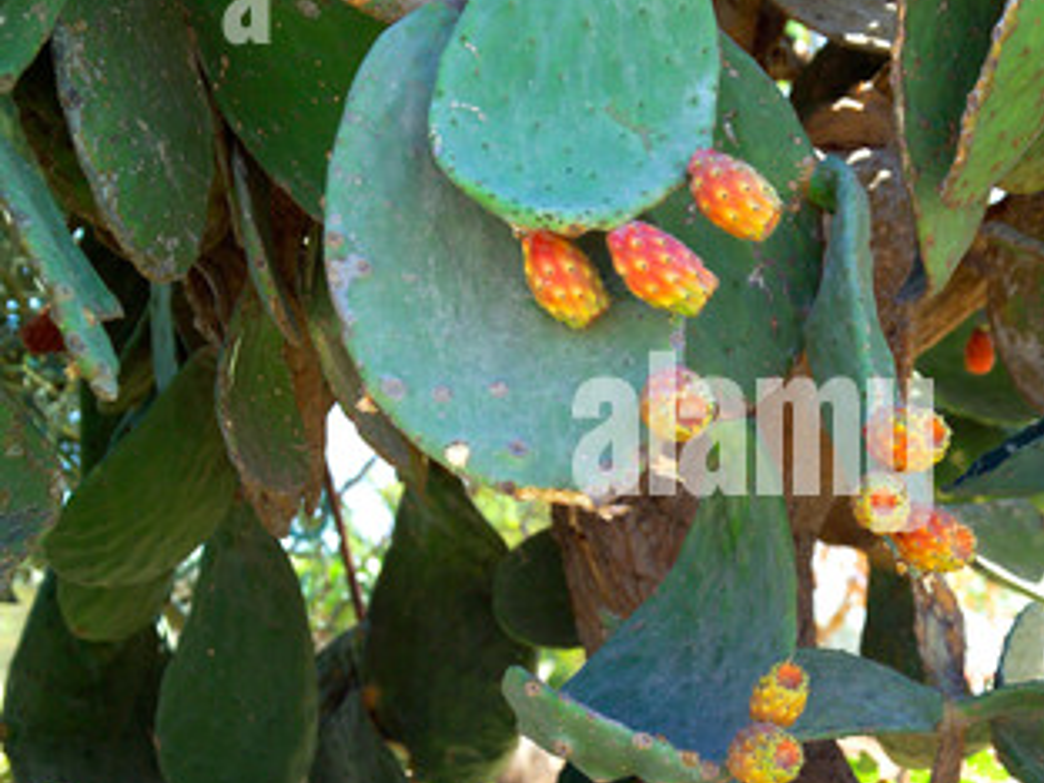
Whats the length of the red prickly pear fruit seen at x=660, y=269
0.07 meters
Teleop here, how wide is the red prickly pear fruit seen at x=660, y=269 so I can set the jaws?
0.04 meters
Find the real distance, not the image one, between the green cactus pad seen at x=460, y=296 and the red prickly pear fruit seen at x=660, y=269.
0.13 meters
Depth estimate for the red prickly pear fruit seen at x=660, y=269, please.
1.77 meters
